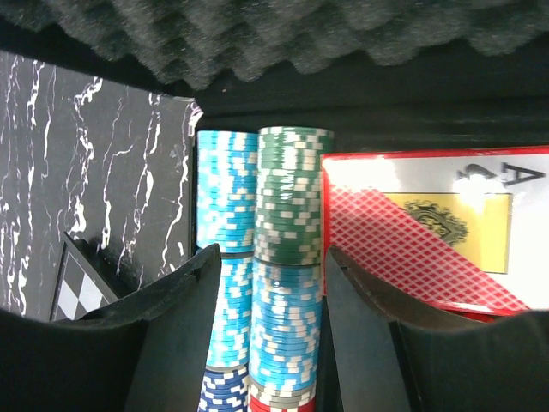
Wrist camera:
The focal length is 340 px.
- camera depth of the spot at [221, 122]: 18.6 centimetres
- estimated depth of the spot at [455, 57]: 12.0 centimetres
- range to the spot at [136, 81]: 17.5 centimetres
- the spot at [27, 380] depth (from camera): 3.9 centimetres
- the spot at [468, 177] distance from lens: 13.2 centimetres
